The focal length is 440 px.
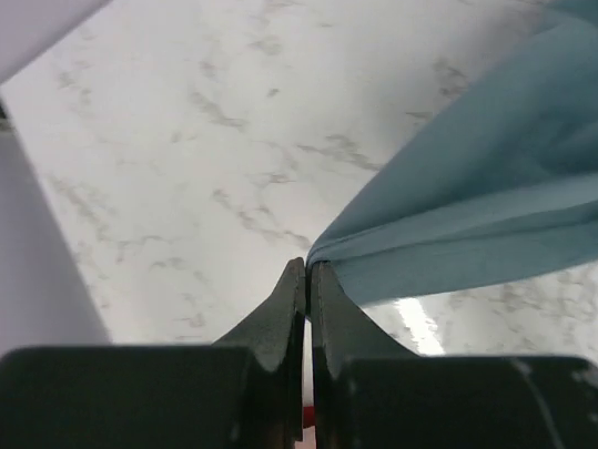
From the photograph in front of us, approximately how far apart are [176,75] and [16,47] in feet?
0.58

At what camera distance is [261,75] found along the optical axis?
406 mm

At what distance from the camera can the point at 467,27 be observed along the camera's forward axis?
349mm

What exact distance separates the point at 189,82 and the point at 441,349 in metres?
0.35

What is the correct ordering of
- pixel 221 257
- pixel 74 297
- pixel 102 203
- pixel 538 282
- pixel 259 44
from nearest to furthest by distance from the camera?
pixel 538 282
pixel 259 44
pixel 221 257
pixel 102 203
pixel 74 297

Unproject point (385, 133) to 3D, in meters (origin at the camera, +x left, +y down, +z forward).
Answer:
(-0.076, -0.080, 0.378)

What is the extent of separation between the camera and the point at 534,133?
0.873 ft

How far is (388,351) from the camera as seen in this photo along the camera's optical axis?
2.99 inches

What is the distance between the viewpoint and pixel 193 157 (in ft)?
1.43

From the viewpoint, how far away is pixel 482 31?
0.35 m

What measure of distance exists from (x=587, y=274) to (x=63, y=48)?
0.55 m

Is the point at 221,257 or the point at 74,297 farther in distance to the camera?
the point at 74,297

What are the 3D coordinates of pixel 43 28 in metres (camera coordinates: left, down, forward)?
(0.261, -0.201, 0.445)

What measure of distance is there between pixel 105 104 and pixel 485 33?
0.37 metres

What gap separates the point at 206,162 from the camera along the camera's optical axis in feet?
1.42

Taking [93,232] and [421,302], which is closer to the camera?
[421,302]

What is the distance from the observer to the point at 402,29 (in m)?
0.36

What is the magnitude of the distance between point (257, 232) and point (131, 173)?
0.500ft

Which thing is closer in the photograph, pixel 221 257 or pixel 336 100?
pixel 336 100

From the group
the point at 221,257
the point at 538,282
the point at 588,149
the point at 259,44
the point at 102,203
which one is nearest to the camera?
the point at 588,149

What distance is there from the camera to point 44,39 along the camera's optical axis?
0.46m

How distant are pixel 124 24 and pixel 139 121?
0.324 feet

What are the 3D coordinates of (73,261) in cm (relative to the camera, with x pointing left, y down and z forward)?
(25.2, 4.1, 49.5)
